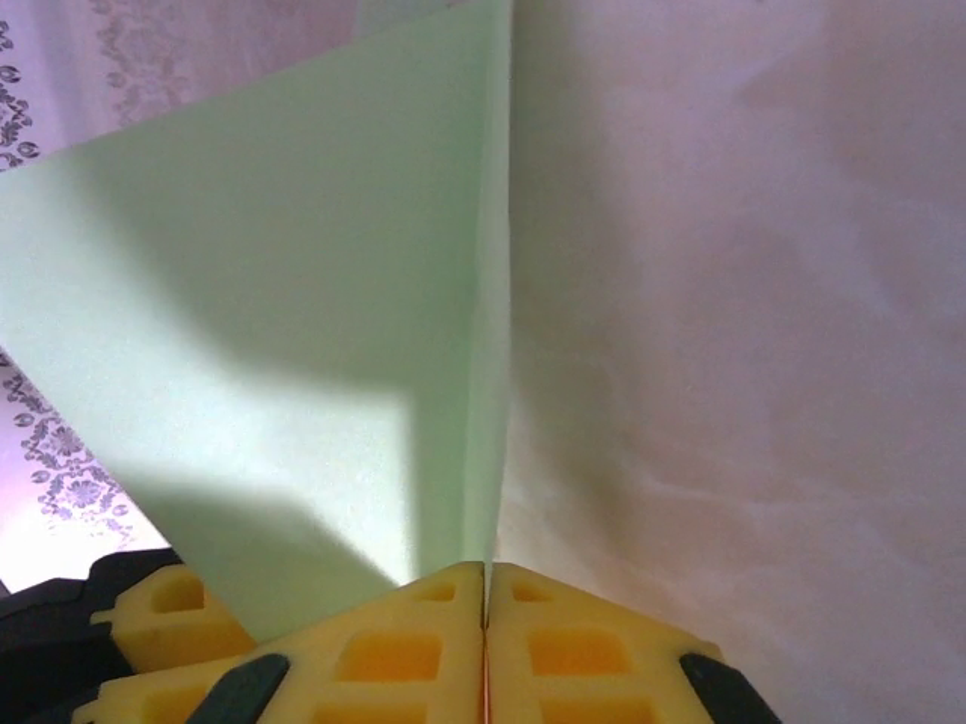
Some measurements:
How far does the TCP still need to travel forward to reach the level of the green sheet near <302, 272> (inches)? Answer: 0.7 inches ahead.
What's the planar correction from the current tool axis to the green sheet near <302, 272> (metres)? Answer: It's 0.027 metres to the left and 0.047 metres up in the gripper's frame.
